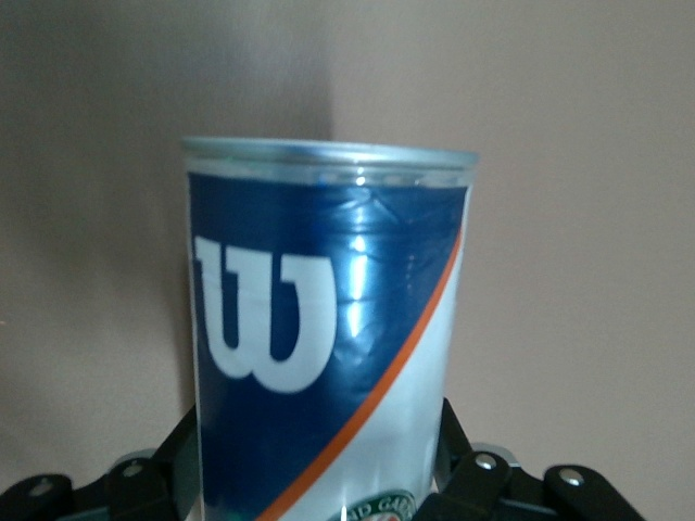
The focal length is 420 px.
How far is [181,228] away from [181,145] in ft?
0.125

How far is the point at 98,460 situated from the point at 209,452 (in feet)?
0.364

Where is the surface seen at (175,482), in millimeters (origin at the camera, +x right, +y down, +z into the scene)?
(-49, 62, 117)

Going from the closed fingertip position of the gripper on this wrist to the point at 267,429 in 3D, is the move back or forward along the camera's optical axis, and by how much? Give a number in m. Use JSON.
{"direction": "back", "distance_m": 0.060}

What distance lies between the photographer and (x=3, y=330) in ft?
0.572

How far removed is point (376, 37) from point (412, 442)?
185mm

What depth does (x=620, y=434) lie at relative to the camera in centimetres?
27.5

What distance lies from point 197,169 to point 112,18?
0.126 metres

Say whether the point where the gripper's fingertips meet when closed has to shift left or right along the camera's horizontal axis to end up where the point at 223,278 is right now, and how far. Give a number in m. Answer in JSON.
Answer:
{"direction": "left", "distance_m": 0.020}

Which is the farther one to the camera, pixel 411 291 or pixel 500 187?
pixel 500 187

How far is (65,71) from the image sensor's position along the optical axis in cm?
17.2

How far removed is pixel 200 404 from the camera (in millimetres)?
120

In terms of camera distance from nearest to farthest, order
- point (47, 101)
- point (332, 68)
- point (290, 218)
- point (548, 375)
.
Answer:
point (290, 218) → point (47, 101) → point (332, 68) → point (548, 375)

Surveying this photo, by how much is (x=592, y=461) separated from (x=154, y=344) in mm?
275

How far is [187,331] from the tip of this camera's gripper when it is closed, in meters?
0.077

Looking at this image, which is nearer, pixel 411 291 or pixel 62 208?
pixel 411 291

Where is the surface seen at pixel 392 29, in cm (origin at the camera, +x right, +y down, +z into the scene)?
(2.1, -11.6, 20.8)

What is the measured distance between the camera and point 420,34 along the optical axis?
0.696 ft

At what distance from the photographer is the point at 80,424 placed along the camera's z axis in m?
0.187

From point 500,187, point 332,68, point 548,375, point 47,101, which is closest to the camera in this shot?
point 47,101

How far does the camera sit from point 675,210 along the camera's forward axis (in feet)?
0.884

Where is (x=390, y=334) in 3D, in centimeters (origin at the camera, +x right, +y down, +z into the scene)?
(1.0, 1.8, 10.4)

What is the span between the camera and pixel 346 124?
0.206 metres

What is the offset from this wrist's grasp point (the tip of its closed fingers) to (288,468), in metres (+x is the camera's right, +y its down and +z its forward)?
(-0.005, -0.008, -0.059)

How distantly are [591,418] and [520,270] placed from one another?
0.114 m

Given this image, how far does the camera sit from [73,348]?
182 mm

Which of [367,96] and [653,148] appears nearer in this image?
[367,96]
